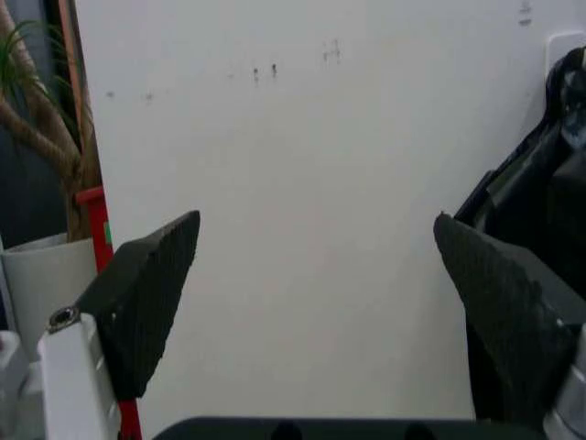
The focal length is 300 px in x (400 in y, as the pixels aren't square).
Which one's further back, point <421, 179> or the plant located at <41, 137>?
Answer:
The plant located at <41, 137>.
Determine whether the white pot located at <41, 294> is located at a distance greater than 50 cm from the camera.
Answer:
Yes.
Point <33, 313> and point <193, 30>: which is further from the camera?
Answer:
Point <33, 313>.
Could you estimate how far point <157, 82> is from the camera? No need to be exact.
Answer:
50 cm.
